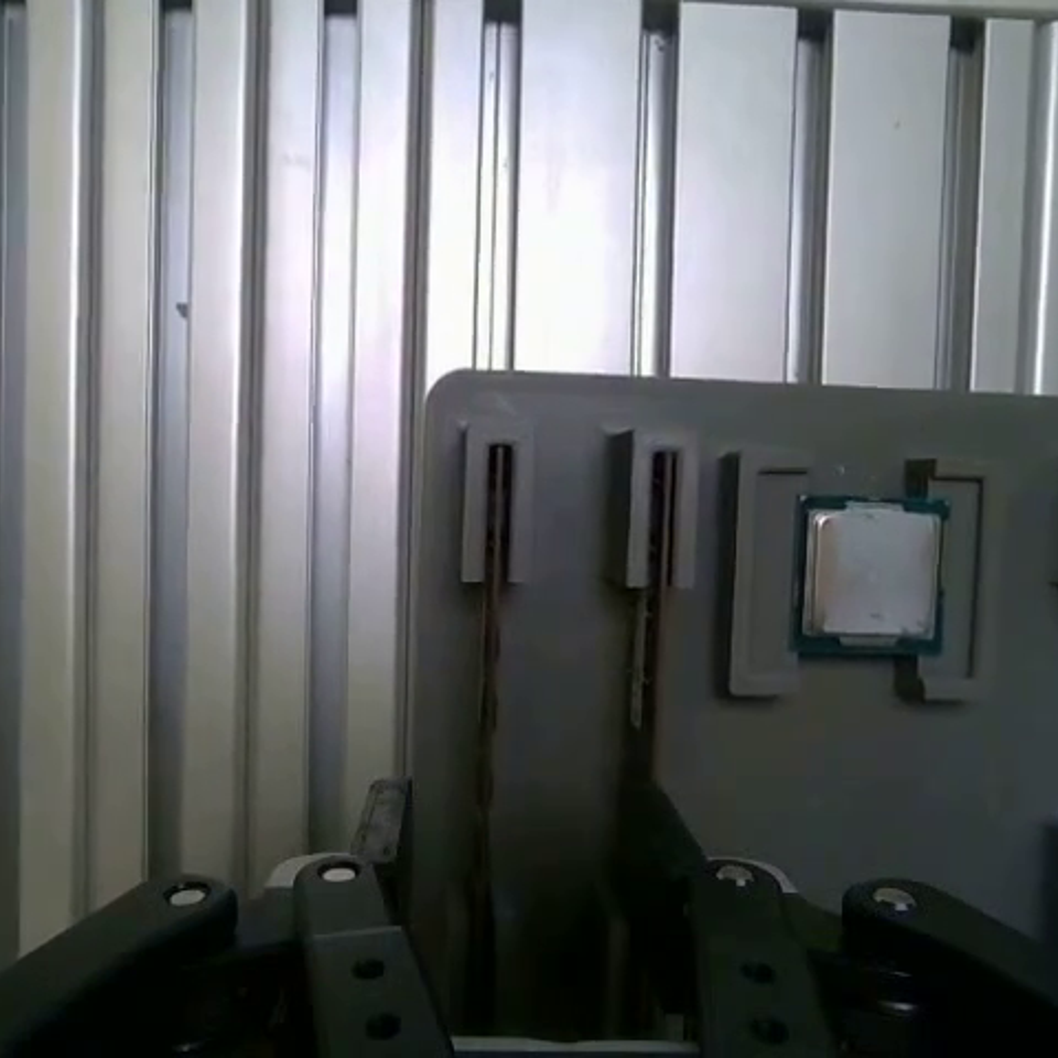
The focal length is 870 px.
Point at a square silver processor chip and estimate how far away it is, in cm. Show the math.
Location: (873, 552)
Edges: (868, 639), (875, 502)
Span in the image = √((875 − 868)² + (639 − 502)²) = 137 px
True span ≈ 3.2 cm
Depth = focal length × true span / span in the image = 870 × 3.2 / 137 = 20.3 cm
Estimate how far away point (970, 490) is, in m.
0.204
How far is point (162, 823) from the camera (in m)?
0.218
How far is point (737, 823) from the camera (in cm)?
21.4
